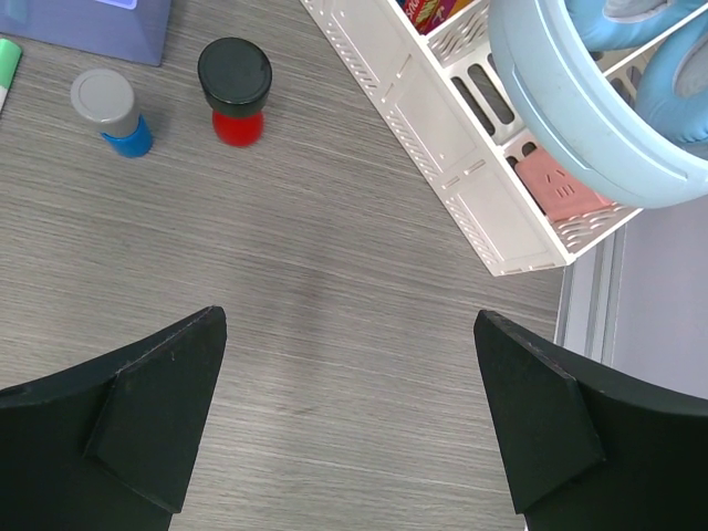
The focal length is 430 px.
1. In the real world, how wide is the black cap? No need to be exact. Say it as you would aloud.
Four centimetres.
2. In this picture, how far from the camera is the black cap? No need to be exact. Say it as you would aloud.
Twenty-four centimetres.
